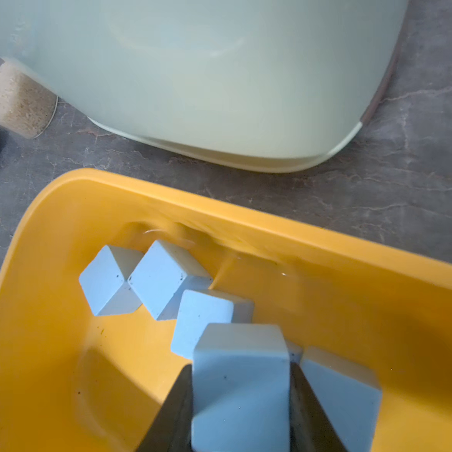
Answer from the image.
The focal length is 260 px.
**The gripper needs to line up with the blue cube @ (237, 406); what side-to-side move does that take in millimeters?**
1 mm left

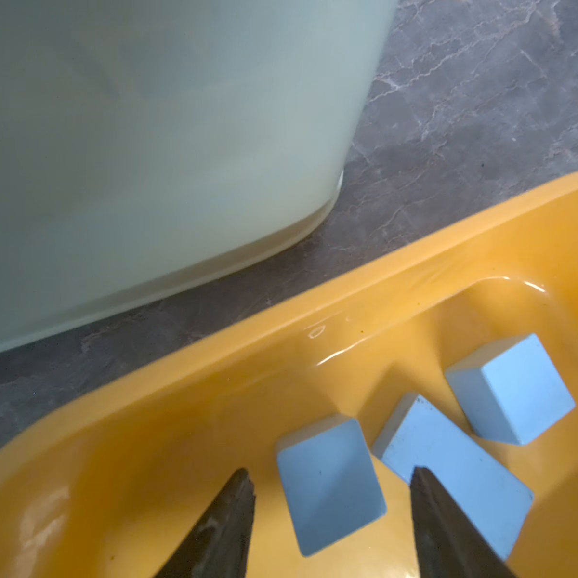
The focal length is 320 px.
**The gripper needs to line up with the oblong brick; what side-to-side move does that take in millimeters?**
47 mm right

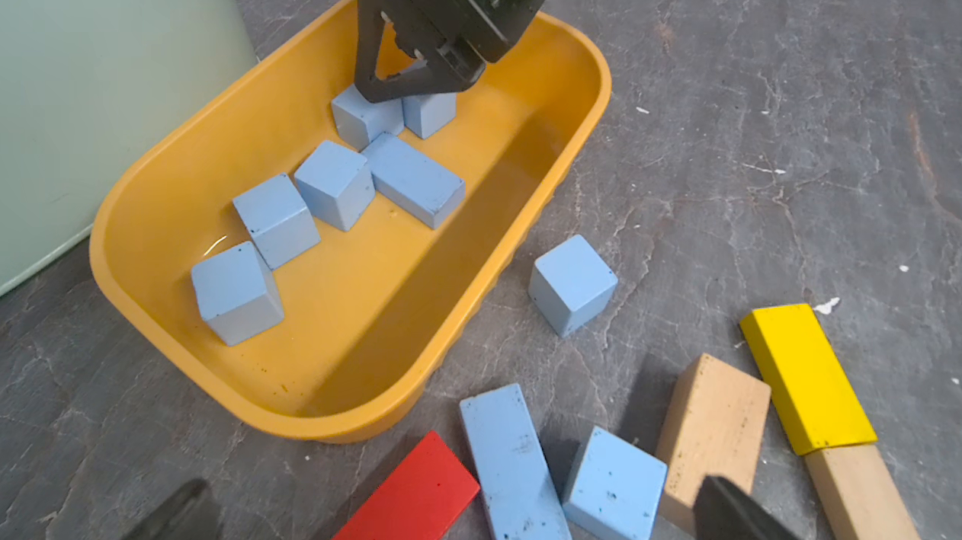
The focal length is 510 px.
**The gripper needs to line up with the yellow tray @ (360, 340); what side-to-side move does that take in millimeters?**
47 mm left

